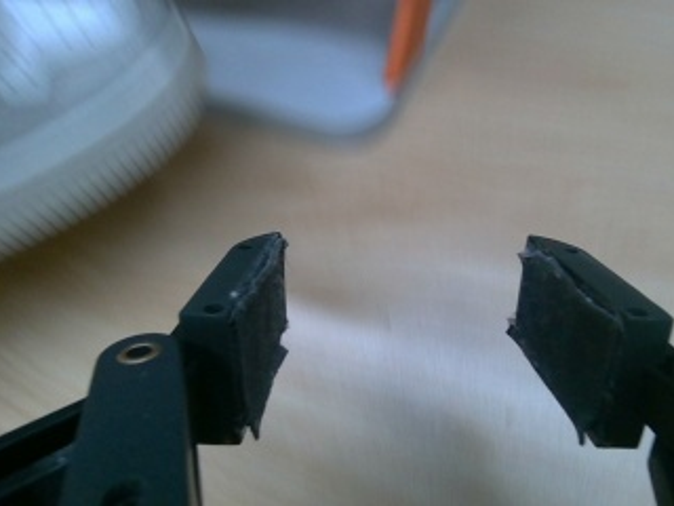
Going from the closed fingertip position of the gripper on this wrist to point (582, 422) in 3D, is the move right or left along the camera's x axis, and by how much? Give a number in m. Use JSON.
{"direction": "right", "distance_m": 0.026}

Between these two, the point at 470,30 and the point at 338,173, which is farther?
the point at 470,30

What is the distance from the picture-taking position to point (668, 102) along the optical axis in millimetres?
196

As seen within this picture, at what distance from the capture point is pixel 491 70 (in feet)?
0.719

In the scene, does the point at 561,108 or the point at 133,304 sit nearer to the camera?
the point at 133,304

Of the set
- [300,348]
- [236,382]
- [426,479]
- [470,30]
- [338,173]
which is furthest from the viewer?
[470,30]

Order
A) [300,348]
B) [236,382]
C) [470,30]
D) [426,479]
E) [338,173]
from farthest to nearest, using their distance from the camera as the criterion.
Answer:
[470,30], [338,173], [300,348], [426,479], [236,382]

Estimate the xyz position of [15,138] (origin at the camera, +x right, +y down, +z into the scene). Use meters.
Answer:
(-0.084, -0.030, 0.124)

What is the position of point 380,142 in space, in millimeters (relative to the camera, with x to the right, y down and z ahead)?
(19, -48, 197)

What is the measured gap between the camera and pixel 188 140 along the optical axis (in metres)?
0.209

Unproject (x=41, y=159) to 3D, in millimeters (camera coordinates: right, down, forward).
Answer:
(-79, -25, 126)

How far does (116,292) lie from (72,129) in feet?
0.195

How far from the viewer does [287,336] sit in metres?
0.149

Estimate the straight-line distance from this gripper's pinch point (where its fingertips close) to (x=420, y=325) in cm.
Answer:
3.9

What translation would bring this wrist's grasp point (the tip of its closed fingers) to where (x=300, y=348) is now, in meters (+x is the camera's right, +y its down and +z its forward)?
(-0.027, 0.022, 0.035)

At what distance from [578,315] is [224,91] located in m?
0.187

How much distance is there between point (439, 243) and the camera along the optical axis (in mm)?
164

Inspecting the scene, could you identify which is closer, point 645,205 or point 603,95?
point 645,205

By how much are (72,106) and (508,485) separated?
0.517 feet

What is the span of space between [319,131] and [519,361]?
124 millimetres

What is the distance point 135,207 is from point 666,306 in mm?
197

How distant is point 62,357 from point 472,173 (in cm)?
16.1

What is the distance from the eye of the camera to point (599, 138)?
18.6 centimetres

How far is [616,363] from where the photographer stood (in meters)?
0.067

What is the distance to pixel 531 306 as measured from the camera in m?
0.089

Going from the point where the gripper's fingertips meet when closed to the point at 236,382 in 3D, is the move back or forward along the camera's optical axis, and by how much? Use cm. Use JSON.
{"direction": "back", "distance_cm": 5.0}

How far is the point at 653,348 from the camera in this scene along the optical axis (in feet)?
0.213
